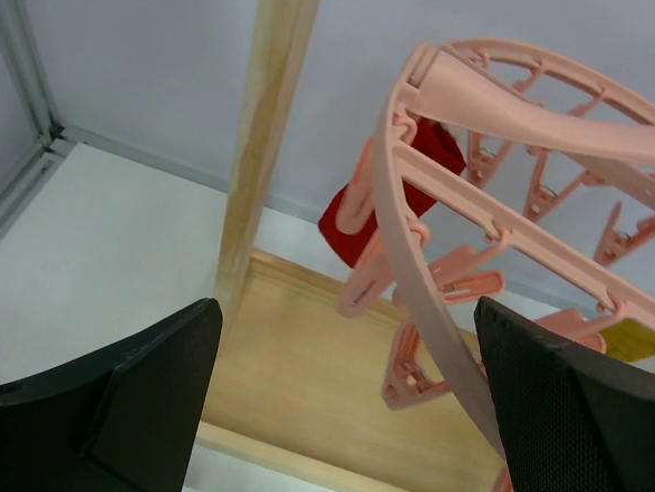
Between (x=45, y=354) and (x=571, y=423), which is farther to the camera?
(x=45, y=354)

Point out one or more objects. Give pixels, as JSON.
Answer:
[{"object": "ring", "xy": [424, 263]}]

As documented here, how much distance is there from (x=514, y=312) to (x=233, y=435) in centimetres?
40.3

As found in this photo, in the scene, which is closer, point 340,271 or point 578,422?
point 578,422

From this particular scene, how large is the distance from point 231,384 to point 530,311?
0.501 metres

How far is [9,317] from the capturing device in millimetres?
500

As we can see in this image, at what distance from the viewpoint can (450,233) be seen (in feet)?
2.258

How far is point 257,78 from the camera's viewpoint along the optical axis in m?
0.200

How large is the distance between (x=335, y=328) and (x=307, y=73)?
330mm

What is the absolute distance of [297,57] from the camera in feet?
0.686

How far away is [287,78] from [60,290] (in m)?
0.462

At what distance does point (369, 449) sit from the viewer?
52.6 centimetres

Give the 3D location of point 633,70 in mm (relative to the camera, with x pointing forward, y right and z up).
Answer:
(435, 313, 179)

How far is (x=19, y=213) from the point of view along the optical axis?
1.883 feet

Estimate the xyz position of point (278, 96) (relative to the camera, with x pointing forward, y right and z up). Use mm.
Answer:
(207, -23, 70)

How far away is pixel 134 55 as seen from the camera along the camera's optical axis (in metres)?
0.549

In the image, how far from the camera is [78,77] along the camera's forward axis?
0.596 m
